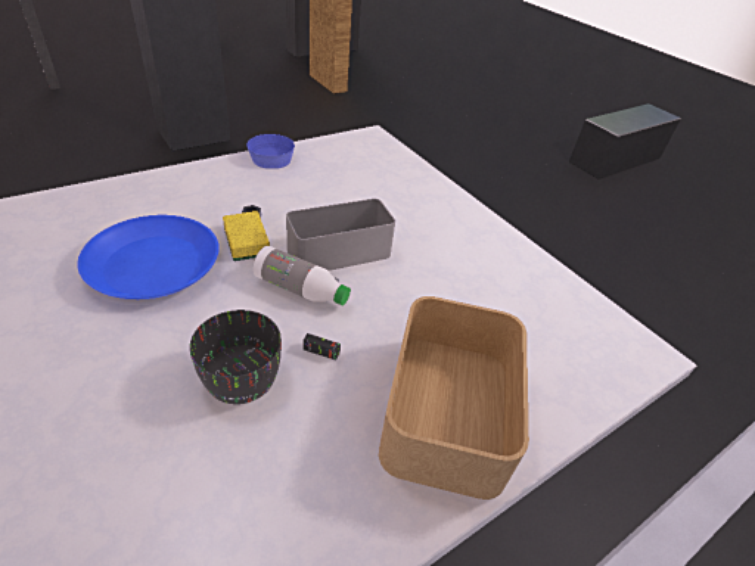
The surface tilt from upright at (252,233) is 90°.
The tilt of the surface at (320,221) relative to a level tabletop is 90°.
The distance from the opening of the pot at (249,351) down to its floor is 6 cm.
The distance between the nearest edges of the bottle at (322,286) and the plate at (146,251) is 6 cm.
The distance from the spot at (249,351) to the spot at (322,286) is 14 cm.
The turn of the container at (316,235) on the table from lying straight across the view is 24°.
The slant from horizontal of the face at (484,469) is 90°.
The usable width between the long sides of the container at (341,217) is 8 cm.
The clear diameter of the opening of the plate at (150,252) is 20 cm.
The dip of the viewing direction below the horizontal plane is 42°.
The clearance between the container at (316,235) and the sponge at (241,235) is 3 cm.
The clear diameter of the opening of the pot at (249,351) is 11 cm.
